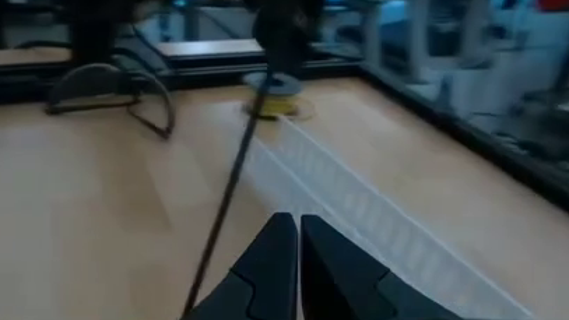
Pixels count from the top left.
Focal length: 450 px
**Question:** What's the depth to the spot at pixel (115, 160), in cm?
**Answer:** 41cm

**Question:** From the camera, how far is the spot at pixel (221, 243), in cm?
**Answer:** 33cm

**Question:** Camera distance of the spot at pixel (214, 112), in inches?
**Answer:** 20in

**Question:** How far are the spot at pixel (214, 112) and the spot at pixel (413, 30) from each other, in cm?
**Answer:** 146cm

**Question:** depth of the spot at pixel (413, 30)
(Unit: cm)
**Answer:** 178cm

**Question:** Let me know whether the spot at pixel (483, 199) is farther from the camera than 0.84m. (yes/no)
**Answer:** No

